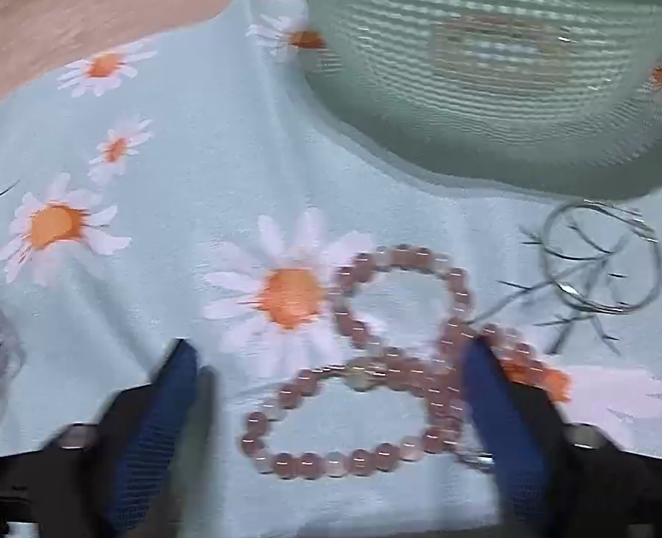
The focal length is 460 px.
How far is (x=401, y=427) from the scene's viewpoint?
105mm

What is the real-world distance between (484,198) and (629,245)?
0.171 ft

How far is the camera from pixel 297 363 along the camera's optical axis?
0.120 metres

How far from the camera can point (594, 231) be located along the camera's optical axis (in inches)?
5.12

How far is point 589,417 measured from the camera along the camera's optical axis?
0.097 meters

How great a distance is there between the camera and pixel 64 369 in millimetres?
124

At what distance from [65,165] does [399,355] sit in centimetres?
17.6

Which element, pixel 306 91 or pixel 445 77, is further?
pixel 306 91

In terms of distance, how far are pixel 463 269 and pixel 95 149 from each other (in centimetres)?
17.1

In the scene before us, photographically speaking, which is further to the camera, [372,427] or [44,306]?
[44,306]

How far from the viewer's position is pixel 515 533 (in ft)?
0.277

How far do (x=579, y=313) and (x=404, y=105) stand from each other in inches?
3.92

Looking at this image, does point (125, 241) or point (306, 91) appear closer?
point (125, 241)

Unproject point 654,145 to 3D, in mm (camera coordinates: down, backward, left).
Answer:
(-48, -150, -135)

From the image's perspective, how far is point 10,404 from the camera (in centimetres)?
12.1

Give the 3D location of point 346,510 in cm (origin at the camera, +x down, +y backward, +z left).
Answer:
(5.5, -9.4, -0.3)

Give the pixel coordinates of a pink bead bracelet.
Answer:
(389,370)

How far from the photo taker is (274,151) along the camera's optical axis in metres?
0.164
